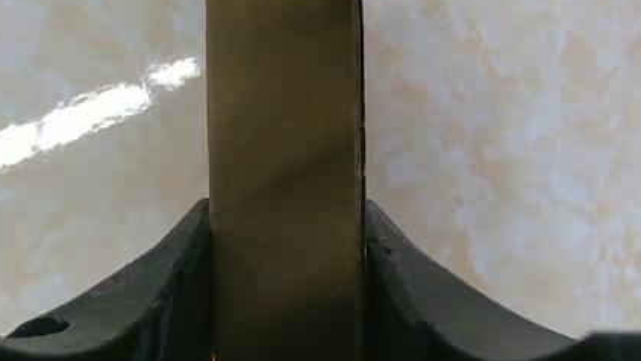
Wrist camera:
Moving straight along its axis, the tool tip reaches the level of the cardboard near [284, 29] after 1.0cm.
